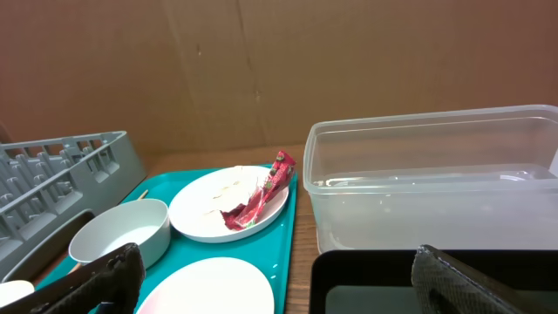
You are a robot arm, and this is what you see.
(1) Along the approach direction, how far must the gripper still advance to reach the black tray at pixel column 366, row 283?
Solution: 5.4 inches
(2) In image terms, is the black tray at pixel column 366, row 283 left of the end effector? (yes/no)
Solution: no
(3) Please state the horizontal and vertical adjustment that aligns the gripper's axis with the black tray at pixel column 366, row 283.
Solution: 3.6 inches to the right / 6.6 inches down
